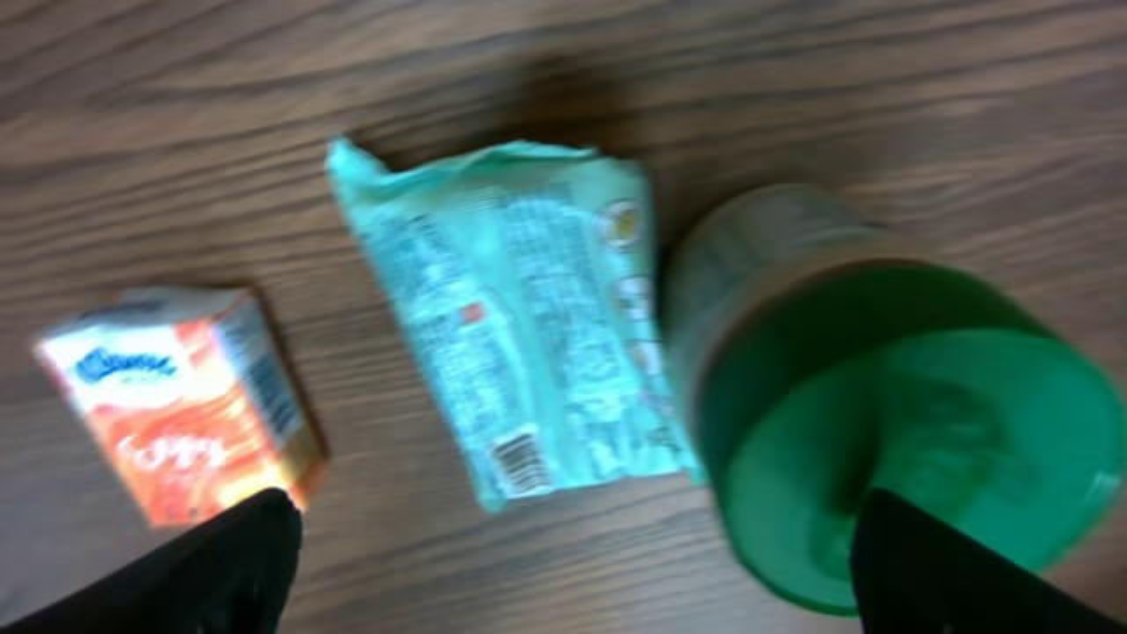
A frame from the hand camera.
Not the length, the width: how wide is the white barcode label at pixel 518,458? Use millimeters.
around 14 millimeters
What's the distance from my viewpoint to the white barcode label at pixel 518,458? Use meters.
around 0.177 meters
